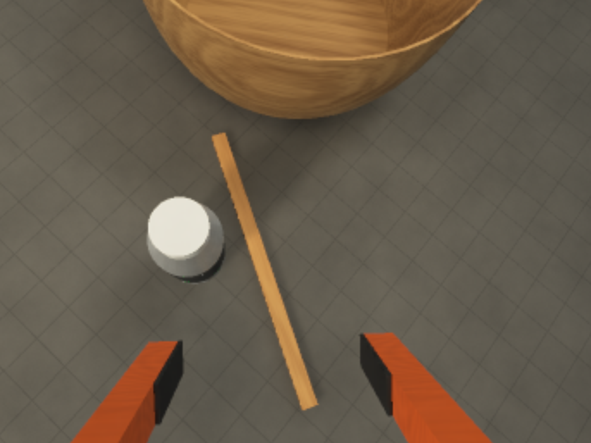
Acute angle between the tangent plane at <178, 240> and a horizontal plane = 0°
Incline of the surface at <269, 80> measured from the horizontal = 88°
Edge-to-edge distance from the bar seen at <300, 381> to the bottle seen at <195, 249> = 1.6 centimetres
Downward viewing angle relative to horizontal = 75°
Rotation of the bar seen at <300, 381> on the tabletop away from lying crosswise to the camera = 70°
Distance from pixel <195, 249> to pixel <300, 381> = 14.0 centimetres
